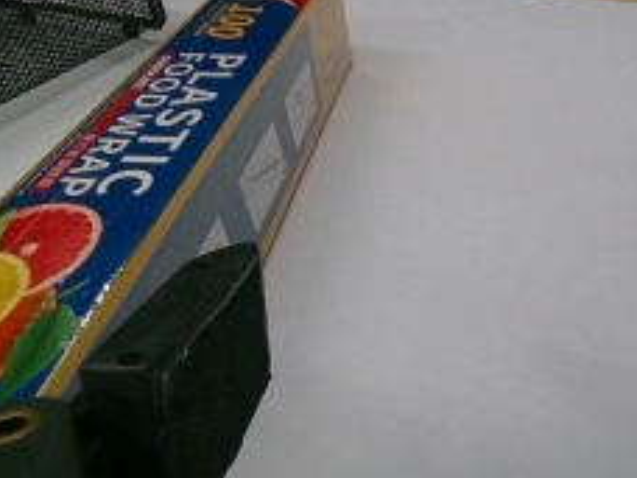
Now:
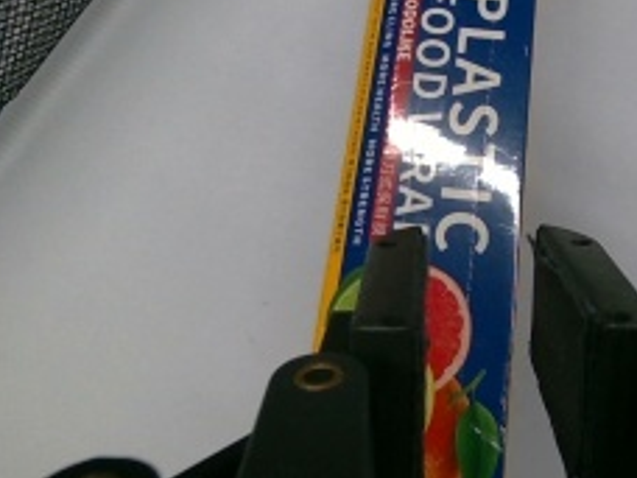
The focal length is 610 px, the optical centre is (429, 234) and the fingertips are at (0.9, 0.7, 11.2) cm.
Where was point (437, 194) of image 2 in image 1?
[117, 160]
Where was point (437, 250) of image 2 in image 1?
[94, 194]
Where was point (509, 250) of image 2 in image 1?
[171, 194]
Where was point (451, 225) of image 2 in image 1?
[119, 178]
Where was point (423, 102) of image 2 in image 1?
[138, 109]
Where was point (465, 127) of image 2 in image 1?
[169, 121]
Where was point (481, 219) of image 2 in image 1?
[152, 173]
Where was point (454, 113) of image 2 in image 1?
[163, 114]
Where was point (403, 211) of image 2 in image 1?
[77, 170]
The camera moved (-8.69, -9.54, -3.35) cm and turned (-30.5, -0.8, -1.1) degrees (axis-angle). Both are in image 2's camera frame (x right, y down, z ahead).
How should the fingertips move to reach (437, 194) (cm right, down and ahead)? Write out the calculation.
Match in image 1: (117, 160)
Lens distortion: small
With the camera's turn undone = (117, 160) rotated by (30.5, 0.8, 1.1) degrees = (56, -239)
Shift in y = -239 - 194 = -433 px
Pixels from centre = -239 - 234 = -473 px
Depth = (focal length * move down - pixels from centre * move ahead) / shift = (610 * (-9.54) - (-473) * (-3.35)) / (-433) = (-5819.4 - 1584.55) / (-433) = -7403.95 / (-433) = 17.1 cm
Right of the camera = (x - centre x) * depth / focal length = (437 - 429) * 17.1 / 610 = 0.2 cm
Down from the camera = (y - centre y) * depth / focal length = (194 - 234) * 17.1 / 610 = -1.1 cm
From the fingertips = (right, down, depth) - fingertips = (0.2, -1.1, 17.1) - (0.9, 0.7, 11.2) = (-0.7, -1.8, 5.9) cm
If I closed now, would that point be between the fingertips? no
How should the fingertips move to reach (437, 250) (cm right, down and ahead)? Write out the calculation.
Match in image 1: (94, 194)
Lens distortion: small
With the camera's turn undone = (94, 194) rotated by (30.5, 0.8, 1.1) degrees = (41, -188)
Shift in y = -188 - 250 = -438 px
Pixels from centre = -188 - 234 = -422 px
Depth = (focal length * move down - pixels from centre * move ahead) / shift = (610 * (-9.54) - (-422) * (-3.35)) / (-438) = (-5819.4 - 1413.7) / (-438) = -7233.1 / (-438) = 16.5 cm
Right of the camera = (x - centre x) * depth / focal length = (437 - 429) * 16.5 / 610 = 0.2 cm
Down from the camera = (y - centre y) * depth / focal length = (250 - 234) * 16.5 / 610 = 0.4 cm
From the fingertips = (right, down, depth) - fingertips = (0.2, 0.4, 16.5) - (0.9, 0.7, 11.2) = (-0.7, -0.3, 5.3) cm
If I closed now, would that point be between the fingertips? no
